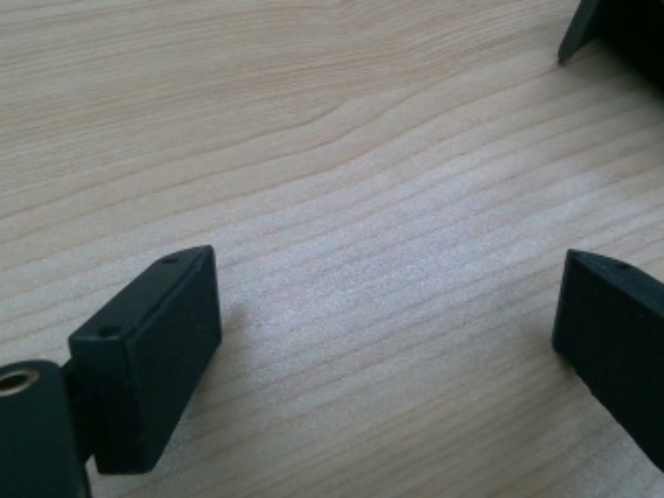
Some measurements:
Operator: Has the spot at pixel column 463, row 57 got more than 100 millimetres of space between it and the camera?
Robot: Yes.
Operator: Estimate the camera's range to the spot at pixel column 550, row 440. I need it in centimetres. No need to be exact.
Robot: 9
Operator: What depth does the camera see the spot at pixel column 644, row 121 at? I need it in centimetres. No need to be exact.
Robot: 14
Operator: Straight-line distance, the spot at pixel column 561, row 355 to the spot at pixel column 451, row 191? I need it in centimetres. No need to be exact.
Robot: 5
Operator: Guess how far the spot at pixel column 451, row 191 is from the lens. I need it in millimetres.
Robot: 125
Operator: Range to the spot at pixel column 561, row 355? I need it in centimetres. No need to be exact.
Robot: 10
